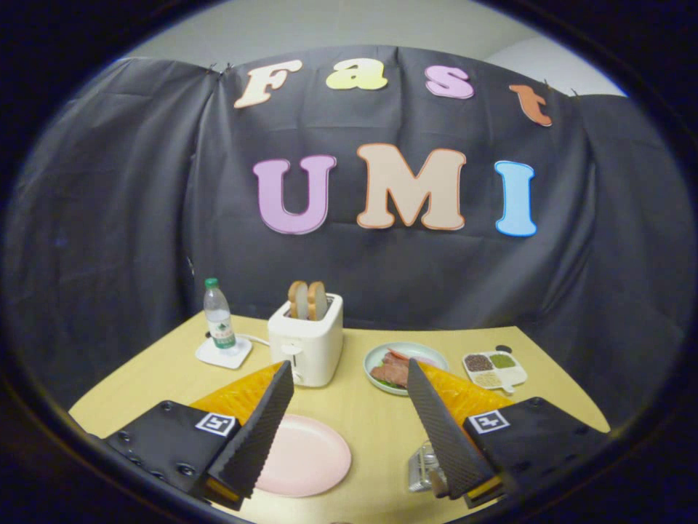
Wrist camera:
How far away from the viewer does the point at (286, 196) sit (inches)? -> Roughly 30.3 inches
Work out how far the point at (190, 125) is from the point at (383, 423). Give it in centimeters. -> Roughly 124.3 centimeters
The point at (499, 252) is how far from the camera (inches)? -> Roughly 28.0 inches
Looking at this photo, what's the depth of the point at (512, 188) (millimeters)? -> Roughly 660 millimeters
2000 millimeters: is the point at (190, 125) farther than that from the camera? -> No
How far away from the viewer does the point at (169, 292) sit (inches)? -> Roughly 28.6 inches
